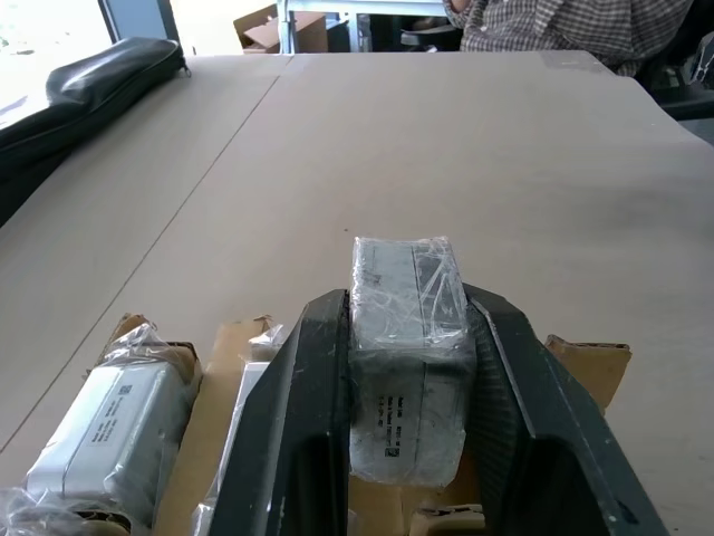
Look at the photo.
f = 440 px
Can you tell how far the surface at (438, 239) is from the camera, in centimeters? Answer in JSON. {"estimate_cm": 9.8}
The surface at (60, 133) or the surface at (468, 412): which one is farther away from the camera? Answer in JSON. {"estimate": "surface at (60, 133)"}
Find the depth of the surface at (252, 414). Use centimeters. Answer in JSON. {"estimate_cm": 6.3}
